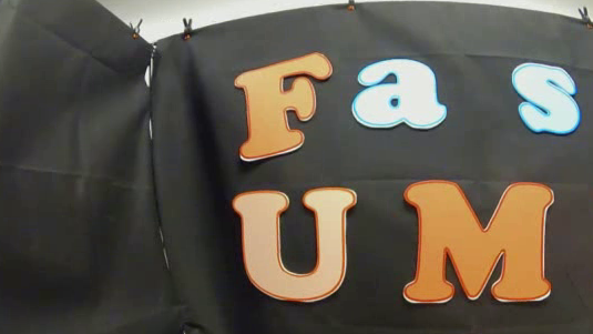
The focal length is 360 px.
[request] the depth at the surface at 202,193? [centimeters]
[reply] Approximately 99.0 cm
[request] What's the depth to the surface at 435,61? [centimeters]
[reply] Approximately 84.0 cm
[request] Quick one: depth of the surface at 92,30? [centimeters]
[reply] Approximately 81.4 cm
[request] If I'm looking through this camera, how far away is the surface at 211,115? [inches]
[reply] Approximately 39.4 in
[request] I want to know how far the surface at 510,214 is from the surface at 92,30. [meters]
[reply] Approximately 1.190 m
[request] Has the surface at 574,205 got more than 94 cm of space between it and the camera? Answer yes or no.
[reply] No
